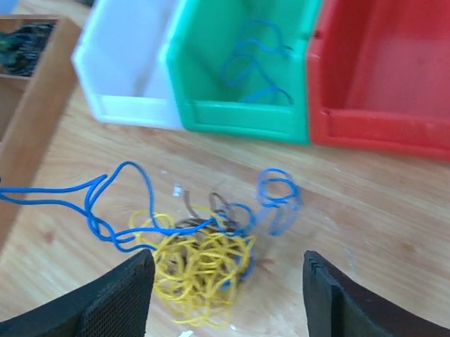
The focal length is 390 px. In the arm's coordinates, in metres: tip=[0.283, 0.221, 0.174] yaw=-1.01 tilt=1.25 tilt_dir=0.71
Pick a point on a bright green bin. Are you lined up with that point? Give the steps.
Bright green bin: pixel (225, 19)
Spot straight below the gripper: (326, 304)
Error right in the image ≈ -0.064 m
Error up in the image ≈ 0.254 m
Image right, in the arm's axes = (cos(yaw), sin(yaw)) = (cos(-1.01), sin(-1.01)) = (0.532, -0.847)
Image up, in the arm's axes = (-sin(yaw), cos(yaw)) = (0.847, 0.532)
Move = error right × image right + error up × image up = -0.064 × (0.532, -0.847) + 0.254 × (0.847, 0.532) = (0.181, 0.189) m
Goal = tip + move = (0.283, 0.221) + (0.181, 0.189) = (0.464, 0.410) m
Length of the move = √(0.181² + 0.189²) = 0.262 m
Lined up (within 0.02 m)? 0.262 ≥ 0.02, so no
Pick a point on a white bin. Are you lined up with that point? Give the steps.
White bin: pixel (119, 55)
Spot straight below the gripper: (326, 304)
Error right in the image ≈ -0.190 m
Error up in the image ≈ 0.260 m
Image right, in the arm's axes = (cos(yaw), sin(yaw)) = (cos(-1.01), sin(-1.01)) = (0.532, -0.847)
Image up, in the arm's axes = (-sin(yaw), cos(yaw)) = (0.847, 0.532)
Move = error right × image right + error up × image up = -0.190 × (0.532, -0.847) + 0.260 × (0.847, 0.532) = (0.119, 0.299) m
Goal = tip + move = (0.283, 0.221) + (0.119, 0.299) = (0.402, 0.520) m
Length of the move = √(0.119² + 0.299²) = 0.322 m
Lined up (within 0.02 m)? 0.322 ≥ 0.02, so no
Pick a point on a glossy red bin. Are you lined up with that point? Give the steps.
Glossy red bin: pixel (417, 55)
Spot straight below the gripper: (326, 304)
Error right in the image ≈ 0.089 m
Error up in the image ≈ 0.187 m
Image right, in the arm's axes = (cos(yaw), sin(yaw)) = (cos(-1.01), sin(-1.01)) = (0.532, -0.847)
Image up, in the arm's axes = (-sin(yaw), cos(yaw)) = (0.847, 0.532)
Move = error right × image right + error up × image up = 0.089 × (0.532, -0.847) + 0.187 × (0.847, 0.532) = (0.206, 0.024) m
Goal = tip + move = (0.283, 0.221) + (0.206, 0.024) = (0.489, 0.245) m
Length of the move = √(0.206² + 0.024²) = 0.207 m
Lined up (within 0.02 m)? 0.207 ≥ 0.02, so no
